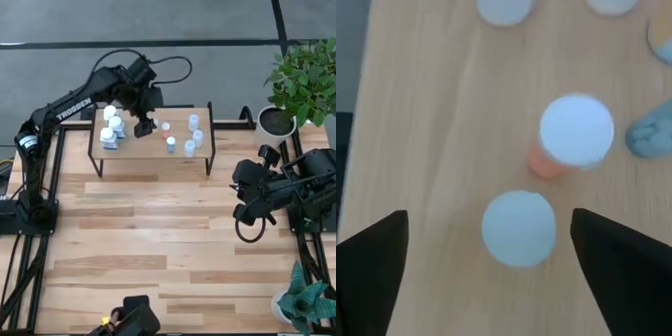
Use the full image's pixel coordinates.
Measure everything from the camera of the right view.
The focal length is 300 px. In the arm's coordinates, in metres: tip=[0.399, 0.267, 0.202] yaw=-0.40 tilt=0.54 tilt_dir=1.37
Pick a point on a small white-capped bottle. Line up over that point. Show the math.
Small white-capped bottle: at (520, 229)
Where the gripper would land: (489, 223)
Gap right in the image ≈ 0.011 m
Gap up in the image ≈ -0.002 m
Image right, in the arm's axes = (cos(yaw), sin(yaw)) = (cos(-0.40), sin(-0.40)) = (0.921, -0.389)
Image up, in the arm's axes = (-sin(yaw), cos(yaw)) = (0.389, 0.921)
Move = gap right · image right + gap up · image up = 0.011 · (0.921, -0.389) + (-0.002) · (0.389, 0.921) = (0.009, -0.006) m
Goal = tip + move = (0.399, 0.267) + (0.009, -0.006) = (0.408, 0.261) m
Distance to move = √(0.009² + (-0.006)²) = 0.011 m
Lined up already (within 0.02 m)? 0.011 < 0.02, so yes
